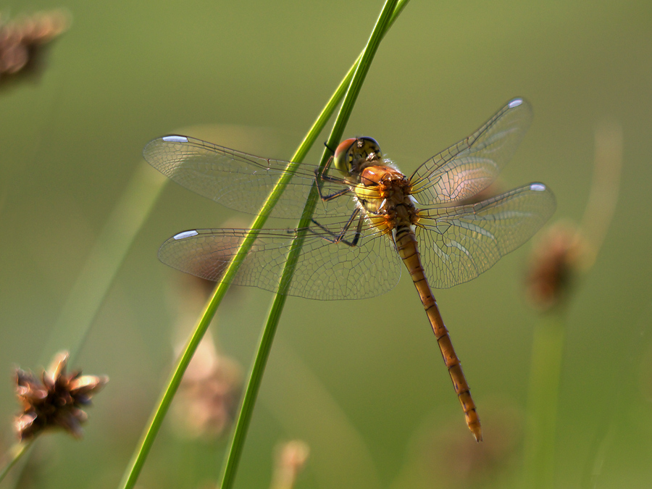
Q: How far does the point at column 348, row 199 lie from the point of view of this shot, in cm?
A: Somewhere near 8.8 cm.
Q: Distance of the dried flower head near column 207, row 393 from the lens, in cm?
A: It's 9.4 cm away.
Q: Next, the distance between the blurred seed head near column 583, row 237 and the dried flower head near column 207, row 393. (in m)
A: Somewhere around 0.062 m.
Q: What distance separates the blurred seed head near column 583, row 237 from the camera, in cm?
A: It's roughly 9.6 cm from the lens.
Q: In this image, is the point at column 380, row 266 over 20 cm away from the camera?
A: Nope.
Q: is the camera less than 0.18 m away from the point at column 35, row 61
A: Yep.
